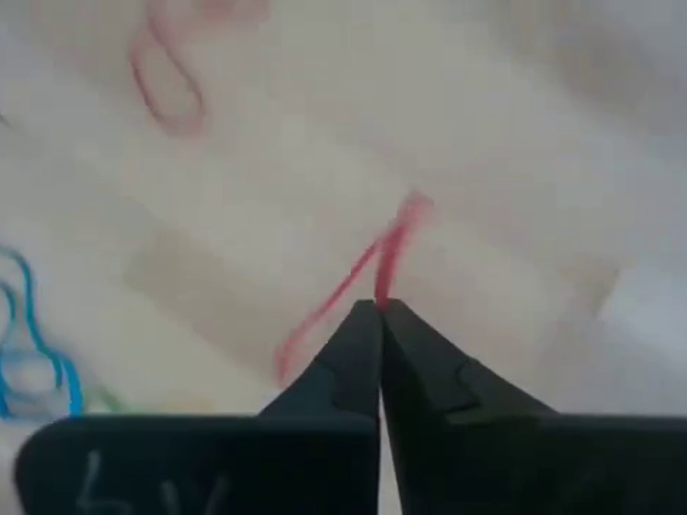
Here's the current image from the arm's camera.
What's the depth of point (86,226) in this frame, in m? 0.275 metres
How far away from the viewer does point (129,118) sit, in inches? 10.8 inches
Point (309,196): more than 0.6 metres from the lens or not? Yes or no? No
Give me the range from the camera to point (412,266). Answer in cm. 26.9 centimetres
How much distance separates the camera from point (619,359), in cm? 26.5 centimetres
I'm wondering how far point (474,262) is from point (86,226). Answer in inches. 9.1 inches
